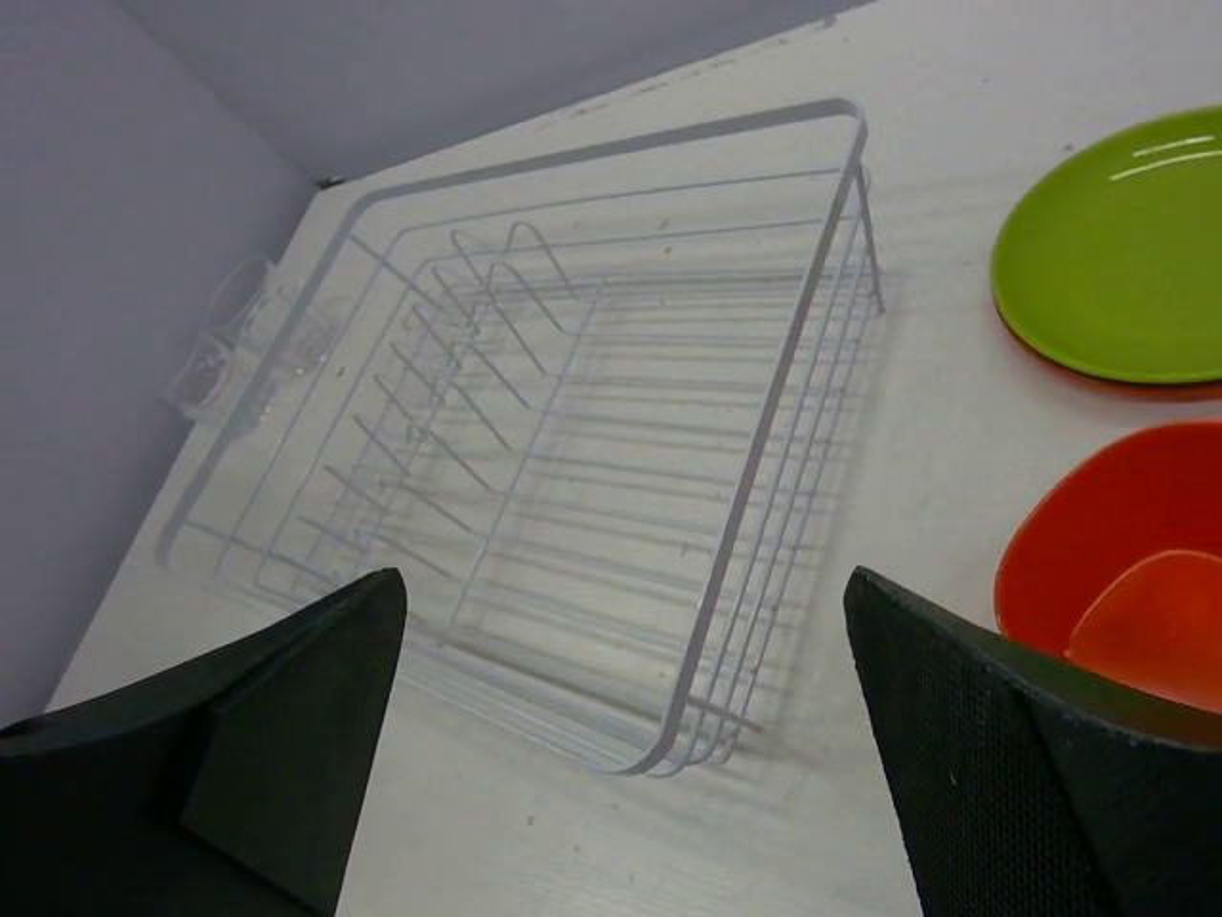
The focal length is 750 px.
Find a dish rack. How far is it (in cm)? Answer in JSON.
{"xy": [566, 419], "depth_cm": 50.2}
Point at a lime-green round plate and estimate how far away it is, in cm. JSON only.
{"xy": [1110, 249], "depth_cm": 34.9}
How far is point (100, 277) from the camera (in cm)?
76.4
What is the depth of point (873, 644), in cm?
13.2
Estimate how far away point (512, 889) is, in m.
0.366
